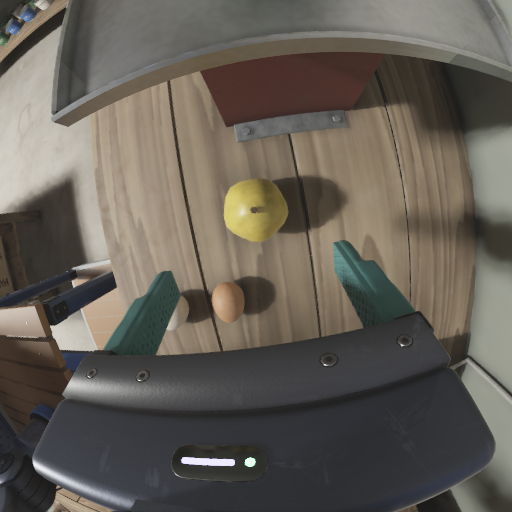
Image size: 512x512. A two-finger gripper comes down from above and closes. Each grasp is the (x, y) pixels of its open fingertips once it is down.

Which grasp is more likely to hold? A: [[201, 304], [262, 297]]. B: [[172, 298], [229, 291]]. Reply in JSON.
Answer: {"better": "A", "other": "finger_hits_object"}

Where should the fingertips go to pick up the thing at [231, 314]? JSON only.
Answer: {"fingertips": [[209, 299], [252, 297]]}

